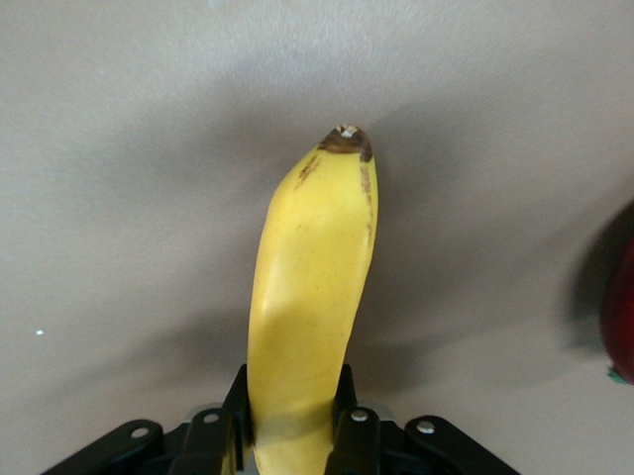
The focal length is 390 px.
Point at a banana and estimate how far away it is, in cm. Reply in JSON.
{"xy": [320, 227], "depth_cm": 10.6}
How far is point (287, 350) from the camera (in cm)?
12.0
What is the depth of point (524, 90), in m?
0.13
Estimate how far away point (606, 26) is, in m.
0.12
